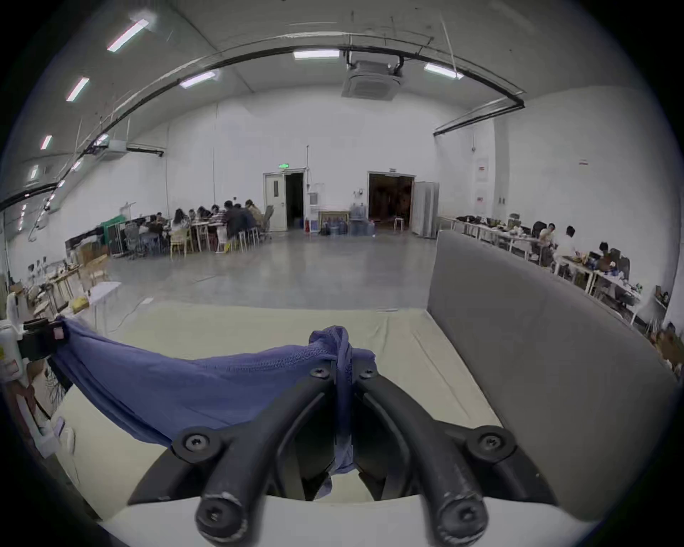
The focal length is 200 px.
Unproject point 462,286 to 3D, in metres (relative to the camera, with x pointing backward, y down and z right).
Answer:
(-0.801, 0.057, 0.537)

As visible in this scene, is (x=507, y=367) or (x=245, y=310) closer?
(x=507, y=367)

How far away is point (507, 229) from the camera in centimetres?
355.9

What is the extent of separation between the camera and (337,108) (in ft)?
17.237

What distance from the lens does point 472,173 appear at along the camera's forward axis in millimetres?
6186

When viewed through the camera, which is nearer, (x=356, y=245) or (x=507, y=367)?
(x=507, y=367)

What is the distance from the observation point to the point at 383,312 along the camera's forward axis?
1.186 metres

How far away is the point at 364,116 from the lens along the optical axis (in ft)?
17.751

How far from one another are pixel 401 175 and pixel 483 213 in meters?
3.311

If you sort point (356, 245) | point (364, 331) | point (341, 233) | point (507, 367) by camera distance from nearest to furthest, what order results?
1. point (507, 367)
2. point (364, 331)
3. point (356, 245)
4. point (341, 233)

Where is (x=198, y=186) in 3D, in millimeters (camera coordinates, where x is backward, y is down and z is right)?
(-5757, -3203, -5270)

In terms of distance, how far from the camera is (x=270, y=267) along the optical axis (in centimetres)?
352.3

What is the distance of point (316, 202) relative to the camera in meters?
6.335

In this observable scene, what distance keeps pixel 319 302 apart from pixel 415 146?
6.537 meters

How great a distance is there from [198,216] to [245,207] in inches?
69.57

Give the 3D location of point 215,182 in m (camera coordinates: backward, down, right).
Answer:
(-5.816, -3.226, -4.480)

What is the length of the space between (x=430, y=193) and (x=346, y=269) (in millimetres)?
4141

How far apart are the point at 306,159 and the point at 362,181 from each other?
2023 millimetres

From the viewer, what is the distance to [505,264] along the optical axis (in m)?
0.534

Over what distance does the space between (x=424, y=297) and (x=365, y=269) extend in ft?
4.073

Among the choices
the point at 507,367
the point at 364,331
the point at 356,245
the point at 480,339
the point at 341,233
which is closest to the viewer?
the point at 507,367

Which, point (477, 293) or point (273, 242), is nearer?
point (477, 293)

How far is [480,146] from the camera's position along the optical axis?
17.670 feet
